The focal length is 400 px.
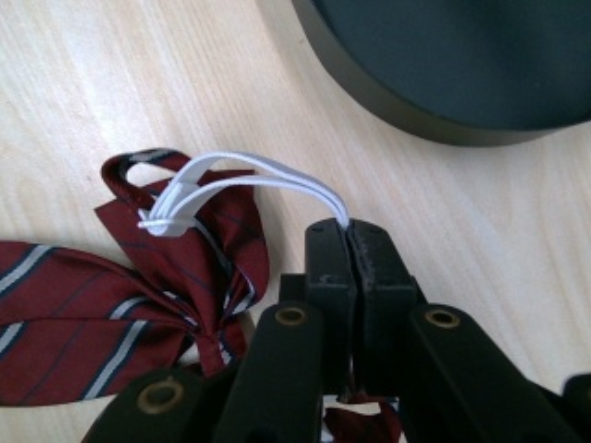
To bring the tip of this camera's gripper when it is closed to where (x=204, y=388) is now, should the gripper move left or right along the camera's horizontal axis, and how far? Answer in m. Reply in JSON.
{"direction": "left", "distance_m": 0.024}

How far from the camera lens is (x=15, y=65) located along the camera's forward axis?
0.517 feet

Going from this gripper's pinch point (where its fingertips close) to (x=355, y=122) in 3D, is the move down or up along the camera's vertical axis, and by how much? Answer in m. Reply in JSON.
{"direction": "up", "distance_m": 0.048}

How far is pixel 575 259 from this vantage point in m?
0.159

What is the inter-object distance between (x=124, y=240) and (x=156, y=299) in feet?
0.080

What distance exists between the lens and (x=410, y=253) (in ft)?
0.520

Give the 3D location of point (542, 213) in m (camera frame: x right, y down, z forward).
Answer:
(0.099, -0.003, 0.159)

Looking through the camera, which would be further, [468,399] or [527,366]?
[527,366]

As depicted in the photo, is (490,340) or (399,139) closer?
(490,340)

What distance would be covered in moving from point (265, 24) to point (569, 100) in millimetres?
124

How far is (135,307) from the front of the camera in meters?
0.148

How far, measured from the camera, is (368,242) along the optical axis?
94 millimetres

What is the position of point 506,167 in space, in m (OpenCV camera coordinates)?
(0.085, -0.022, 0.159)

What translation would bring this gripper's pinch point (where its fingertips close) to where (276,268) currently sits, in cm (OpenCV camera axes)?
(-1.8, 1.0, 4.5)

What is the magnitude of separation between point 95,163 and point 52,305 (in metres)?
0.056

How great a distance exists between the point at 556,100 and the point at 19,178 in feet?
0.697

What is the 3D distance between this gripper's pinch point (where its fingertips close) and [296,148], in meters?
0.060

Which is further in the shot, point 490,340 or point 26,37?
point 26,37

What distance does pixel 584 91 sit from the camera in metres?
0.155

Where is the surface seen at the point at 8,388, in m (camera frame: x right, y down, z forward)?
(-0.107, 0.062, 0.149)

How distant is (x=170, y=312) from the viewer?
0.146m

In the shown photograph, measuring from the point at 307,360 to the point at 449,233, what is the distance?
11.6cm

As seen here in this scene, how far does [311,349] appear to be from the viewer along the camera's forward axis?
0.063m

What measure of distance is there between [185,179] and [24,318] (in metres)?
0.083

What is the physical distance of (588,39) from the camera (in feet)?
0.508
